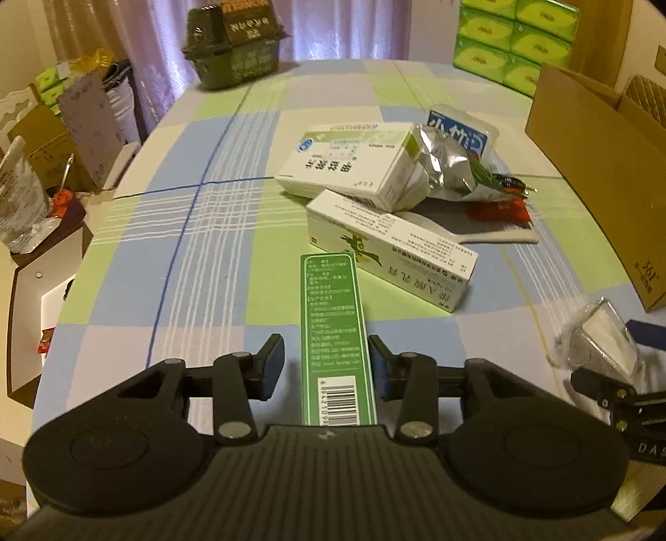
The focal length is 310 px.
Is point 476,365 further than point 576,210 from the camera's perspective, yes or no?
No

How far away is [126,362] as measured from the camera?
7.43 inches

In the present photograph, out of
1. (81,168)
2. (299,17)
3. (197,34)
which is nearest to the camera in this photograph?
(197,34)

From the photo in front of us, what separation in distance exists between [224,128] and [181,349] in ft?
1.058

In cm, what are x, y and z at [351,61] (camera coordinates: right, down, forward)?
(5.4, -45.0, 57.9)

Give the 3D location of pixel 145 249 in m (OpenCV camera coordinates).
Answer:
(-0.172, -0.015, 0.258)

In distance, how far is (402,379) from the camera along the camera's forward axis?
0.098 metres

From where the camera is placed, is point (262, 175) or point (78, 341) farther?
point (262, 175)

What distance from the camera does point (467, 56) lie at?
54.2cm

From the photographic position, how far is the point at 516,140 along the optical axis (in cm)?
37.3

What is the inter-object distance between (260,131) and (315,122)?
0.247 ft

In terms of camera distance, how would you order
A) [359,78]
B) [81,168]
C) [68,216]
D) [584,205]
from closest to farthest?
[584,205]
[359,78]
[68,216]
[81,168]

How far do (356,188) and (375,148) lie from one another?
1.51 inches

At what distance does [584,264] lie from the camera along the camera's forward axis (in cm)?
23.1

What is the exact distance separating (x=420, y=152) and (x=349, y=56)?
1.415m

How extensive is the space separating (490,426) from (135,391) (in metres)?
0.095

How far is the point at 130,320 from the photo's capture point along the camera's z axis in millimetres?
211

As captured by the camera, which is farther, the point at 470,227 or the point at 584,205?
the point at 584,205

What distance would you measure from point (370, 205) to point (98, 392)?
0.250 metres

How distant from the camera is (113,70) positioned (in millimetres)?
927

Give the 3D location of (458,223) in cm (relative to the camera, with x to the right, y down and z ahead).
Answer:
(12.2, -3.9, 26.7)

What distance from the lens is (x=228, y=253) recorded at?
0.826 feet

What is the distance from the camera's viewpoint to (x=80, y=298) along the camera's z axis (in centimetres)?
22.4
